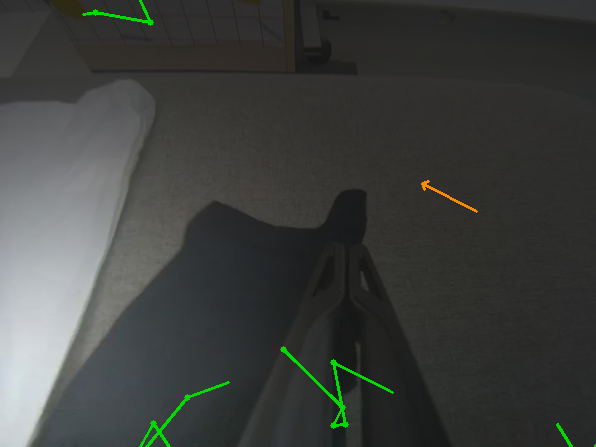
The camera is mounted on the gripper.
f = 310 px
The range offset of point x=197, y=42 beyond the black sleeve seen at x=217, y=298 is 0.531 m.
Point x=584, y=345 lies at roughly 0.131 m from the camera.
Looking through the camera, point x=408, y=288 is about 0.139 m away.
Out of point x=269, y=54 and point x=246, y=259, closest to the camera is point x=246, y=259.
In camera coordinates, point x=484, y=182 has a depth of 0.171 m.
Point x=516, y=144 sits 0.189 m from the camera.
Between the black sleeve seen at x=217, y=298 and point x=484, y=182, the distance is 0.162 m.
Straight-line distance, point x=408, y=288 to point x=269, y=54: 0.701 m.
